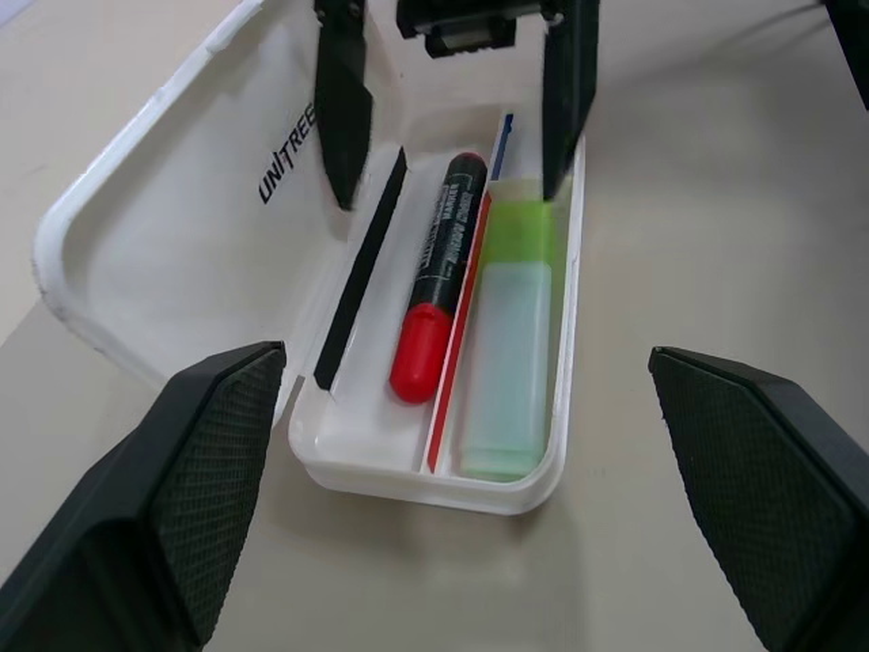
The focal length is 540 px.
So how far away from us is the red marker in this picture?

The distance from the camera to the red marker is 18.7 centimeters.

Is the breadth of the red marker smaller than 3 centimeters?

yes

